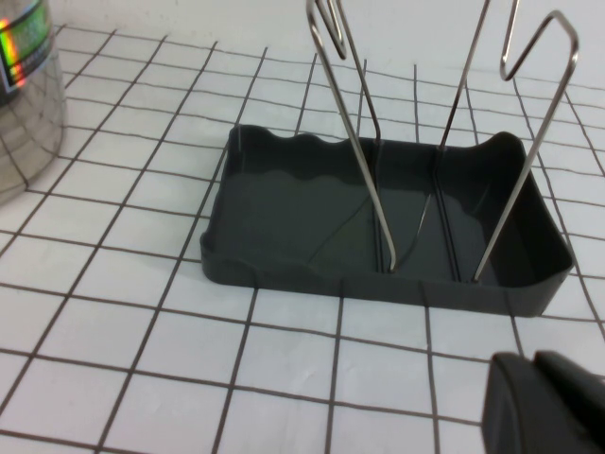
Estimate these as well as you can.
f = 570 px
Please report the distance between the lens and the spot at (x=483, y=88).
1) 33 centimetres
2) 52 centimetres
2)
Tell me how far into the scene the spot at (x=402, y=191) sits, measured from the camera.
1) 11 centimetres
2) 21 centimetres
3) 6 centimetres
4) 41 centimetres
4)
Please report the distance between the lens and the spot at (x=50, y=235).
1) 59 centimetres
2) 35 centimetres
2)
If you measured from the camera, would the spot at (x=232, y=155) or the spot at (x=66, y=297) be closer?
1) the spot at (x=66, y=297)
2) the spot at (x=232, y=155)
1)
